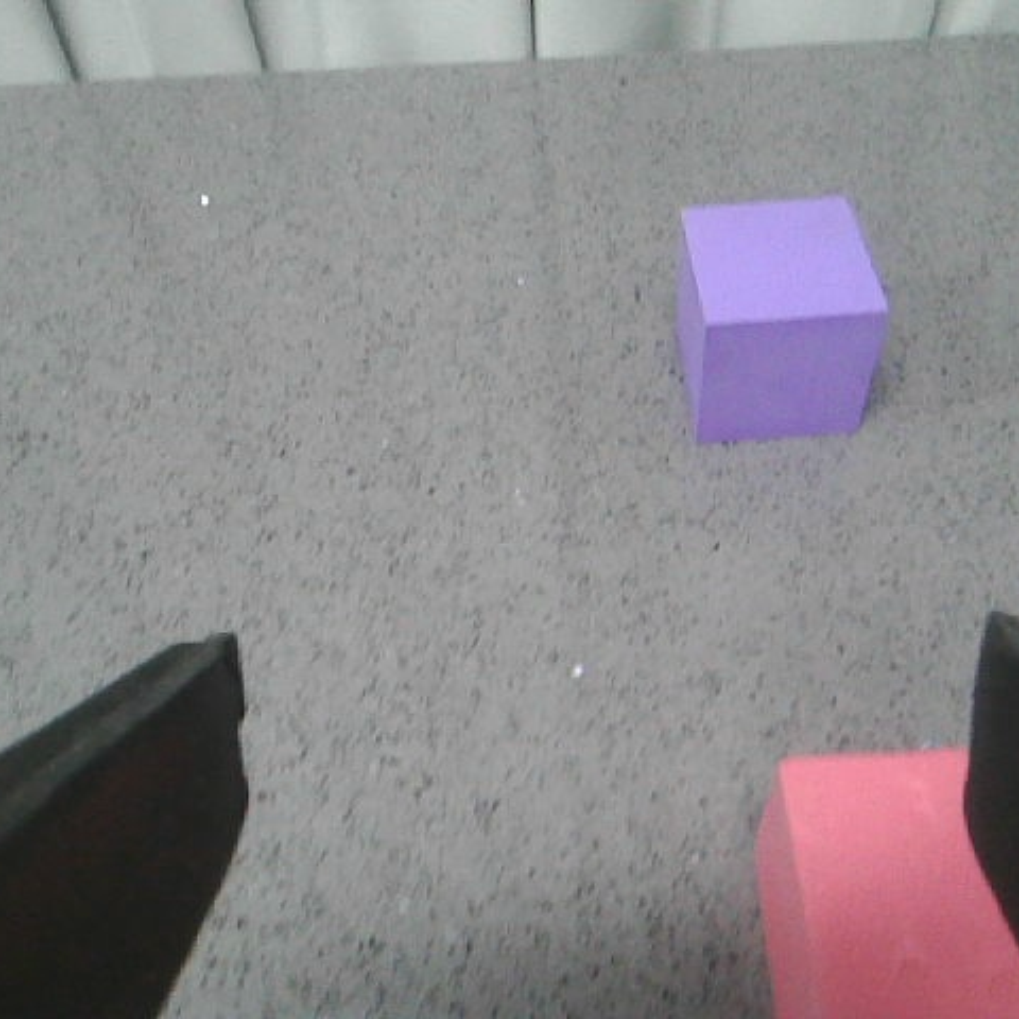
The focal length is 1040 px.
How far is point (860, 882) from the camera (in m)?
0.225
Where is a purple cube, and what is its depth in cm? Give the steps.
Location: (782, 308)
Endpoints: (772, 203), (791, 436)
Size in pixels = √((791 − 772)² + (436 − 203)²) = 234 px
Physical size ≈ 8.4 cm
Depth = focal length × physical size ÷ size in pixels = 1040 × 8.4 ÷ 234 = 37.3 cm
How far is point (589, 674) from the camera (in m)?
0.325
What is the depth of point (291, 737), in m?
0.313
